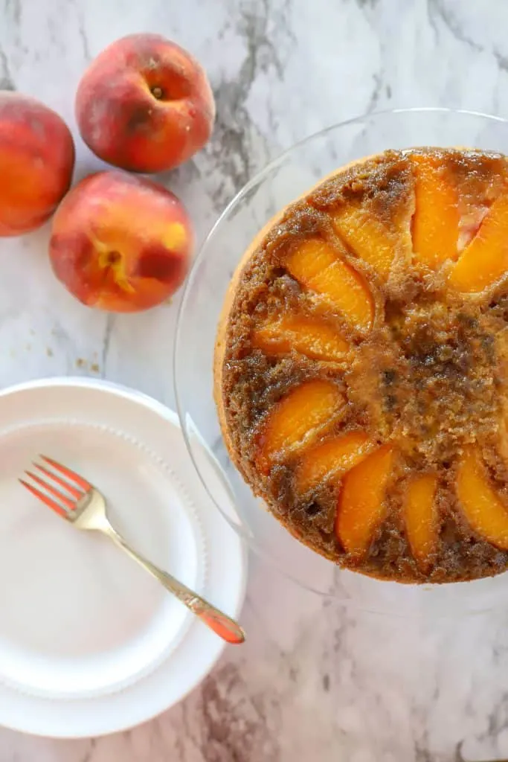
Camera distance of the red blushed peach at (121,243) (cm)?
From the lens, the red blushed peach at (121,243) is about 63.1 centimeters away.
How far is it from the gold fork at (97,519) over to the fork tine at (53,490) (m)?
The fork tine at (53,490) lies at a distance from the gold fork at (97,519) of about 0.029 meters.
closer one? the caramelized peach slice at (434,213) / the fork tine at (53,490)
Of the caramelized peach slice at (434,213) and the fork tine at (53,490), the shallower in depth is the caramelized peach slice.
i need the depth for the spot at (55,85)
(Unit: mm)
The camera is separated from the spot at (55,85) by 672 millimeters.
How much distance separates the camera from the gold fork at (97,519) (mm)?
The distance from the camera to the gold fork at (97,519) is 663 millimeters.
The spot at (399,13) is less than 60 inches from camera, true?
yep
